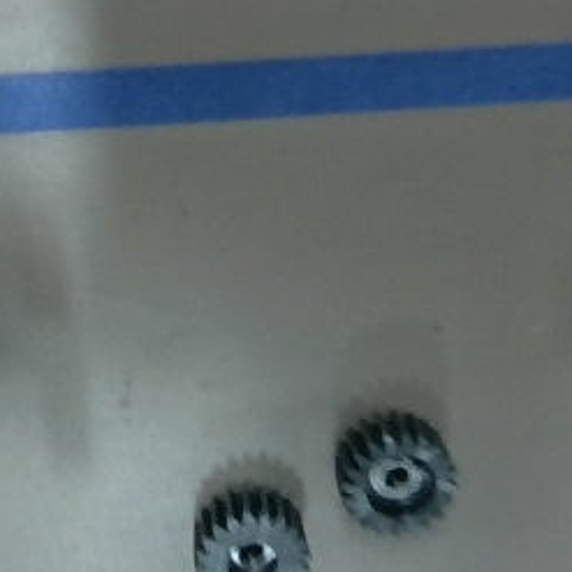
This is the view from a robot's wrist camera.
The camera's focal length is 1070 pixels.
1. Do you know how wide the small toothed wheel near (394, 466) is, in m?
0.021 m.
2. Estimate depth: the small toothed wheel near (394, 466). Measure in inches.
7.9 in.
